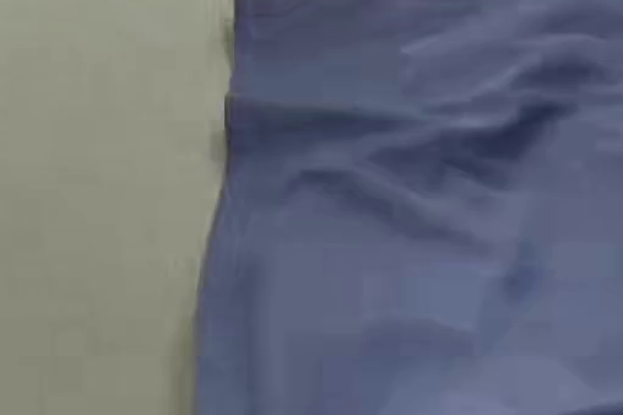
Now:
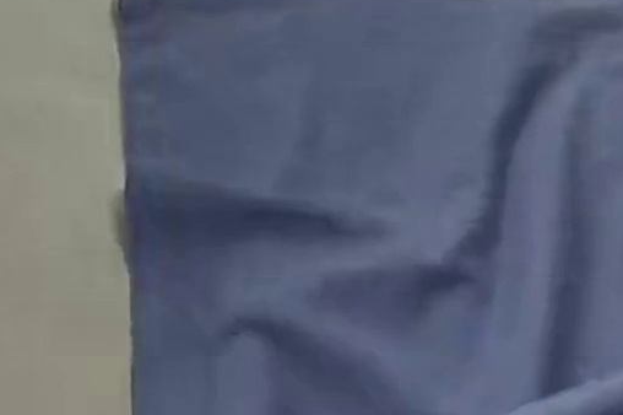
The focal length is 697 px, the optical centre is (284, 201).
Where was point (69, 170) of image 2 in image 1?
[196, 200]
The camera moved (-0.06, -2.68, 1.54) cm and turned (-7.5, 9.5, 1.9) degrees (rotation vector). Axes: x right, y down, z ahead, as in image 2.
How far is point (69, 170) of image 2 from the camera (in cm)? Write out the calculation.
Same point in image 1: (196, 200)
Lens distortion: too large to triangulate
Depth ≈ 29.9 cm
